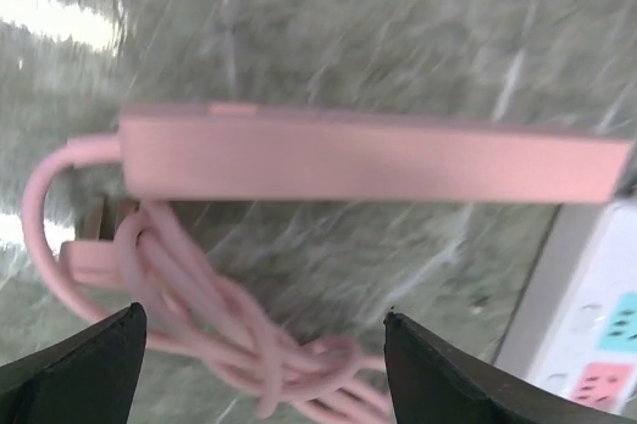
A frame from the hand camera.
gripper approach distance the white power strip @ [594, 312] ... 2 in
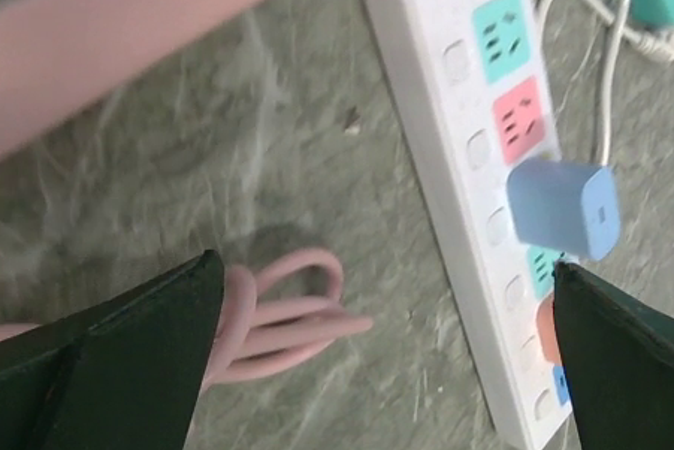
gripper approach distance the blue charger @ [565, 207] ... 3 in
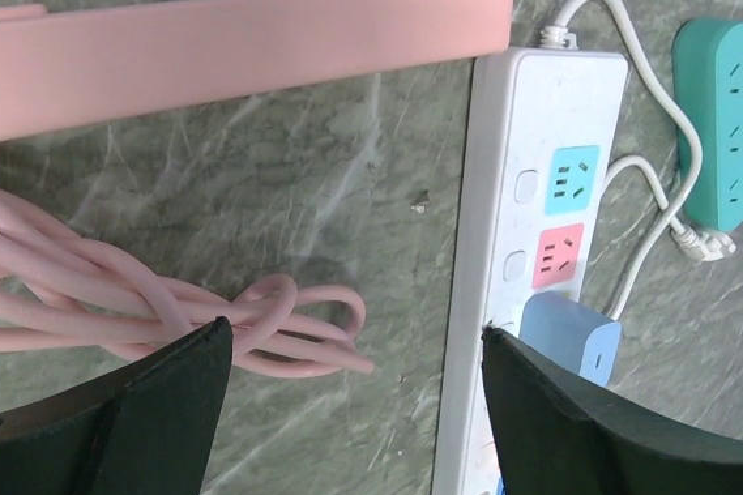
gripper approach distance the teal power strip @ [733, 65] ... 8 in
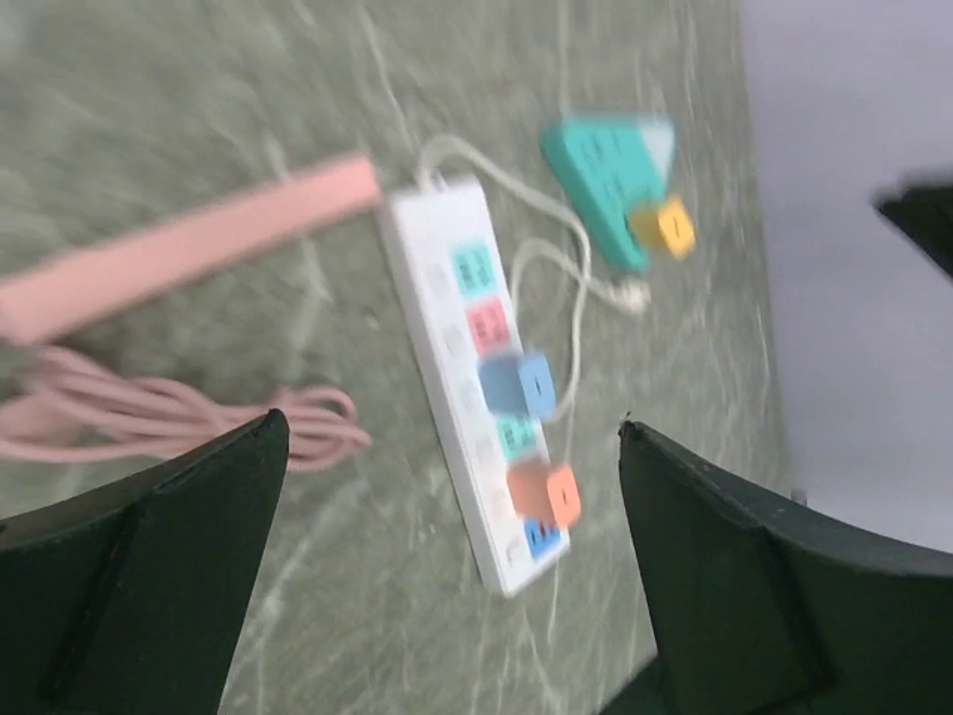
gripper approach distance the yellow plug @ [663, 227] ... 12 in
